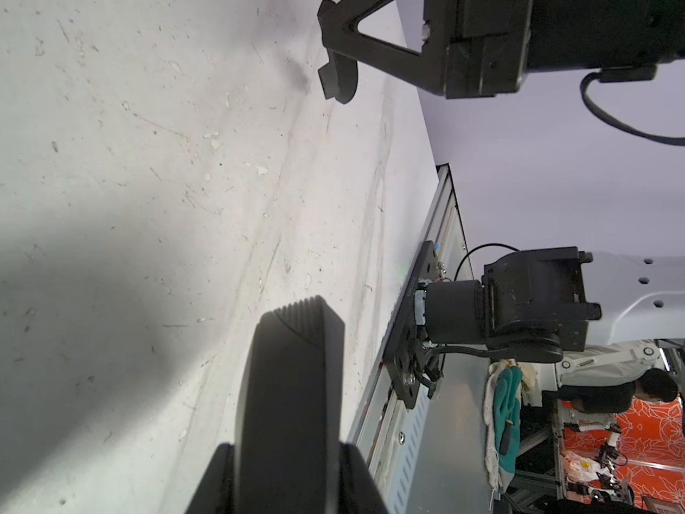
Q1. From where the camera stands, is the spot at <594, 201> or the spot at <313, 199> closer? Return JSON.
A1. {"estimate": "spot at <313, 199>"}

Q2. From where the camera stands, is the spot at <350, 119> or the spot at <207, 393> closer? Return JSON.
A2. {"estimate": "spot at <207, 393>"}

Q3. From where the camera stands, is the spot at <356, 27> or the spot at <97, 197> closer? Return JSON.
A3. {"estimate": "spot at <97, 197>"}

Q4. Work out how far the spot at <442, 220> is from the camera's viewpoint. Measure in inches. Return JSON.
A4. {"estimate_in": 23.1}

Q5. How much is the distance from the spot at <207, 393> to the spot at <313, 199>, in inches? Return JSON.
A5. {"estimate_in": 5.6}

